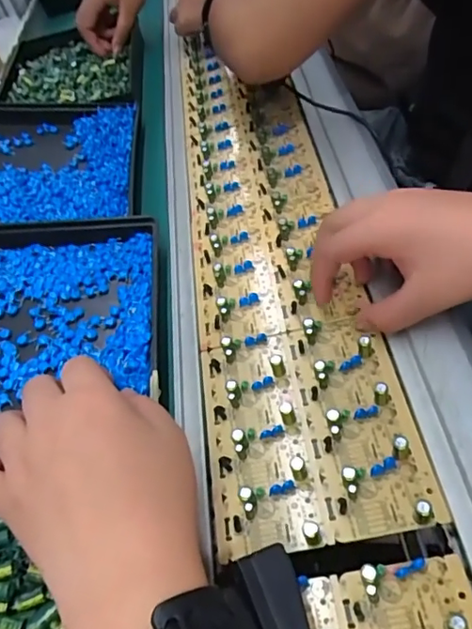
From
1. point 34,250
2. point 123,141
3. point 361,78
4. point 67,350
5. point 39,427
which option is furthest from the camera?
point 361,78

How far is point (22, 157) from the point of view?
522 mm

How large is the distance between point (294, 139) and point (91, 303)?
26.1 centimetres

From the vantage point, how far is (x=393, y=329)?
1.073 ft

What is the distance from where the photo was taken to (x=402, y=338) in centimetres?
33.0

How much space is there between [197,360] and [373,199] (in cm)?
15.4

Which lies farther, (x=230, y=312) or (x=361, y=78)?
(x=361, y=78)

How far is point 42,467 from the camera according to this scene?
9.02 inches

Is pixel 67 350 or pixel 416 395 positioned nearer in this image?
pixel 416 395

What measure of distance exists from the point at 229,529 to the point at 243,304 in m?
0.155

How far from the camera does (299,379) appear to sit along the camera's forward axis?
1.112 ft

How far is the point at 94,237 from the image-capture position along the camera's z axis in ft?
1.376

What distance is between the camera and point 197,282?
0.415 m

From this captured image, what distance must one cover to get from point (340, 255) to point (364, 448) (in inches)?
4.51

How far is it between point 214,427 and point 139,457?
0.105 m

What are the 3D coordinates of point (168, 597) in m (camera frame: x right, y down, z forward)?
(-0.023, 0.099, 0.187)

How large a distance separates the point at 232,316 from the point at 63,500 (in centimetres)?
19.4

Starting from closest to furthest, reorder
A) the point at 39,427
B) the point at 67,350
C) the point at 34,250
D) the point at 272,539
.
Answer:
the point at 39,427, the point at 272,539, the point at 67,350, the point at 34,250

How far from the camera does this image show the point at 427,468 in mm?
285

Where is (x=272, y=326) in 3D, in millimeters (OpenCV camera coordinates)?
(25, 8, 368)

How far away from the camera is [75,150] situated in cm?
52.9

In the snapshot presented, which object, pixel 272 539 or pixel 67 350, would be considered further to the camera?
pixel 67 350

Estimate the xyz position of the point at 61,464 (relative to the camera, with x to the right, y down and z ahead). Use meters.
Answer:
(-0.074, 0.063, 0.226)
